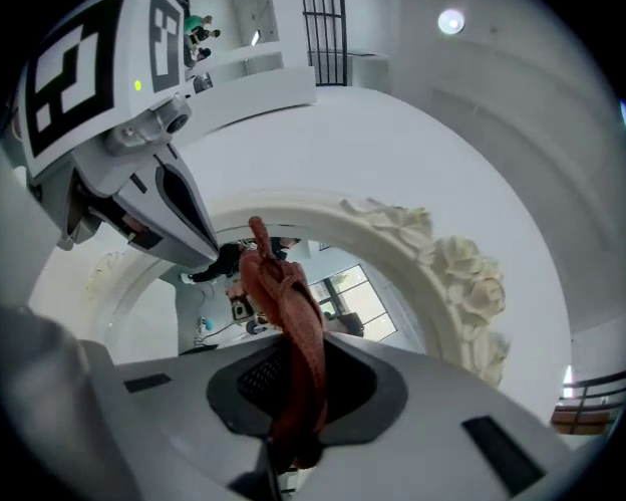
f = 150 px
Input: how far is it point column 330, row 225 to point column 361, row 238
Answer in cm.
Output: 4.1 centimeters
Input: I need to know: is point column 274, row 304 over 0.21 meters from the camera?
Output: no
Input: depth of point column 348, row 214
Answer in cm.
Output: 17.3 centimeters
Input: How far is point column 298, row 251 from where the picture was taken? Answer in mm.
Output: 6839 millimeters
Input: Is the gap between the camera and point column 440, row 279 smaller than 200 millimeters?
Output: yes
